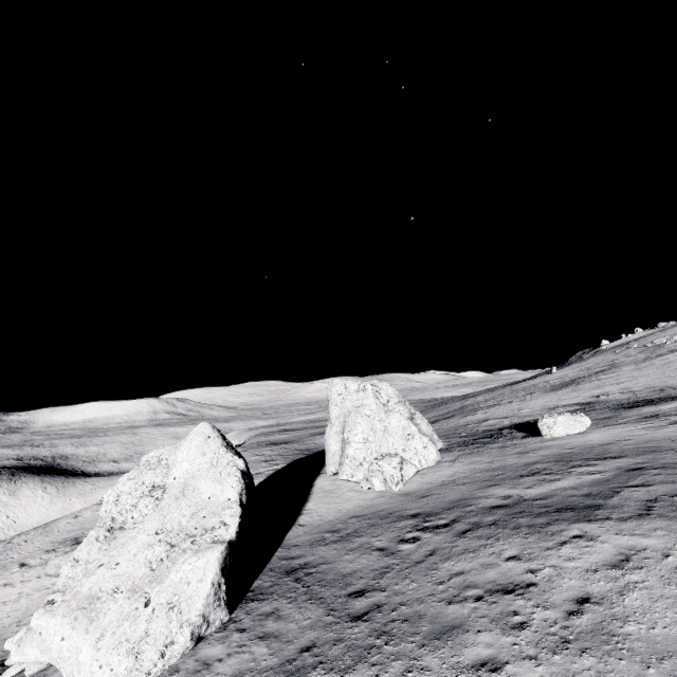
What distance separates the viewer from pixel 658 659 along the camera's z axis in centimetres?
518

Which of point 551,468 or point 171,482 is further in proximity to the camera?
point 551,468

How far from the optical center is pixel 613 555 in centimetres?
747

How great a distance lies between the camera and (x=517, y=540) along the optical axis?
9.12 meters

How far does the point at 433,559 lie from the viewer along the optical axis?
9.67 metres

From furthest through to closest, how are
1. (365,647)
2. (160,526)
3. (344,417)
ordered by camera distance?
(344,417), (160,526), (365,647)

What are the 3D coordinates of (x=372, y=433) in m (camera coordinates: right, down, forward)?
(1.85, 5.10, 18.23)

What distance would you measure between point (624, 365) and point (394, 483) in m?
41.2

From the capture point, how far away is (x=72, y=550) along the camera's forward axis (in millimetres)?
24453

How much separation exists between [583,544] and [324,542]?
875cm

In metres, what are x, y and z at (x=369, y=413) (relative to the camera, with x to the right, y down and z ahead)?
(1.73, 4.12, 18.72)

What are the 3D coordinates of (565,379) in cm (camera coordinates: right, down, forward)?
(2975, 534, 4438)

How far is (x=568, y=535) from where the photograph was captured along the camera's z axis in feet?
28.0

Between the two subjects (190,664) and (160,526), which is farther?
(160,526)

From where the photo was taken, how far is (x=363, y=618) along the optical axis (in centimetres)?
812

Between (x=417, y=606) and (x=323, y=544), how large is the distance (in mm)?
5884

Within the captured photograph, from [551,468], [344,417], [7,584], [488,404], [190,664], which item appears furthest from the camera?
[488,404]

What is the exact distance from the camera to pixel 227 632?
9141 millimetres

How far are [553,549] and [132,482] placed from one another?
1381 cm

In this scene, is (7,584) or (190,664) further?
(7,584)

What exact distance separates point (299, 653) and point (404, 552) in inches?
166

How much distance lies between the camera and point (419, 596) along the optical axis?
8320 millimetres

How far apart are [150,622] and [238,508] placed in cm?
381
